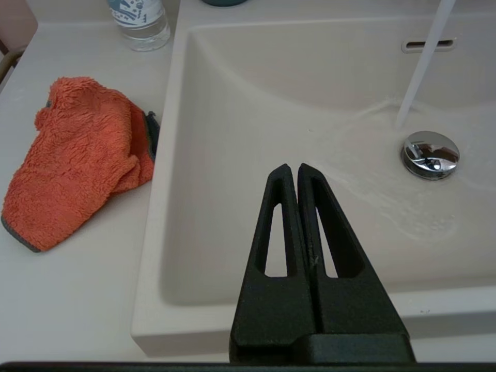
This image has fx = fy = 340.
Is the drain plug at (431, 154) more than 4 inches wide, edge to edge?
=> No
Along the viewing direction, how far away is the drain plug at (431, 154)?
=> 421 millimeters
